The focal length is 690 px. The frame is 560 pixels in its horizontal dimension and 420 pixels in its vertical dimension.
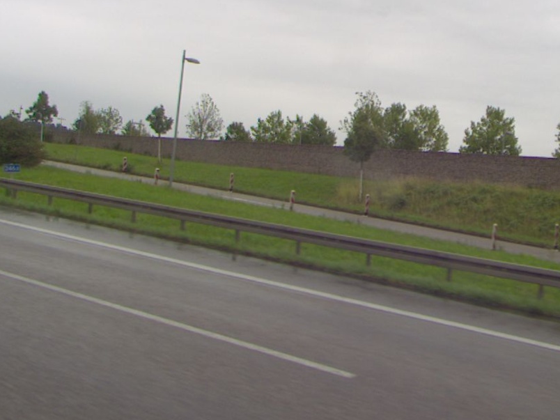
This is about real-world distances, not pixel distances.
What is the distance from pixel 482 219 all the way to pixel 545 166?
241 inches

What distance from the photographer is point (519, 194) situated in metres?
36.4

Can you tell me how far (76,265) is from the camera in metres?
11.5

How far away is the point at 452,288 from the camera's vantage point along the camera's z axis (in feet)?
42.7

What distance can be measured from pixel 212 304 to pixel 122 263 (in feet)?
11.9

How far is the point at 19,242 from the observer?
13428 millimetres

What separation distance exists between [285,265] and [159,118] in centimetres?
4331

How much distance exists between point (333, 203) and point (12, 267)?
27.9m

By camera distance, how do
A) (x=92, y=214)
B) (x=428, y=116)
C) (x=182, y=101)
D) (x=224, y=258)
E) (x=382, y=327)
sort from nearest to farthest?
1. (x=382, y=327)
2. (x=224, y=258)
3. (x=92, y=214)
4. (x=182, y=101)
5. (x=428, y=116)

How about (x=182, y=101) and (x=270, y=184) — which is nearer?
(x=182, y=101)

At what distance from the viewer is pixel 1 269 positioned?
1006 cm

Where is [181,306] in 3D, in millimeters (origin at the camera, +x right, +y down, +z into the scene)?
(-1132, 1101, 8430)

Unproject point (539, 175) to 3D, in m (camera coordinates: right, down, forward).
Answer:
(14.96, -1.93, 37.87)

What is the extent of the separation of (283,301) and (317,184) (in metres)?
35.9

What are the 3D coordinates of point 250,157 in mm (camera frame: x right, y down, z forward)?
(-2286, -4245, 59386)

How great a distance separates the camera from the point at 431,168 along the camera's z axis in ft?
145

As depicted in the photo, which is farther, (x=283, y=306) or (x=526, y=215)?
(x=526, y=215)

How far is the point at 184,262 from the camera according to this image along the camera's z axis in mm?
13235

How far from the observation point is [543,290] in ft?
41.3

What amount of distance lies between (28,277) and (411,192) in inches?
1281

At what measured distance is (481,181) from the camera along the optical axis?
40918mm

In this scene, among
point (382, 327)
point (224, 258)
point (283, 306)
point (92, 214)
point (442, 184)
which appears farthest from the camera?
point (442, 184)

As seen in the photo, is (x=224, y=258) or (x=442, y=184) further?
(x=442, y=184)
